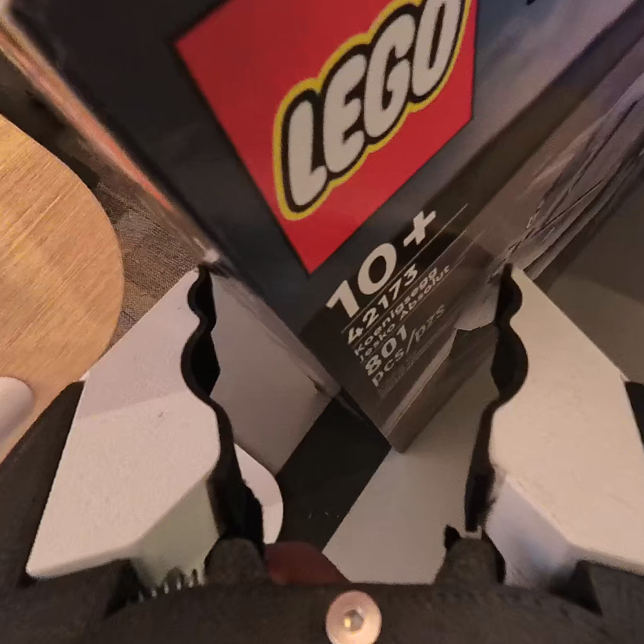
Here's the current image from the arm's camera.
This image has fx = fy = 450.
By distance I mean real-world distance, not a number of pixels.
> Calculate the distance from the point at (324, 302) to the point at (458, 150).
It's about 3.8 cm.
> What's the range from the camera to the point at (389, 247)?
Somewhere near 8.8 cm.
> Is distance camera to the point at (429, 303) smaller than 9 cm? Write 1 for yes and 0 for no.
0
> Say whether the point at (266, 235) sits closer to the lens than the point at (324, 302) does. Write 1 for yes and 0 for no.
1
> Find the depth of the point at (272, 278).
Looks like 7.1 cm.
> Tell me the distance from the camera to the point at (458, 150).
8.1 cm.
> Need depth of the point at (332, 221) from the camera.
Depth: 7.0 cm.
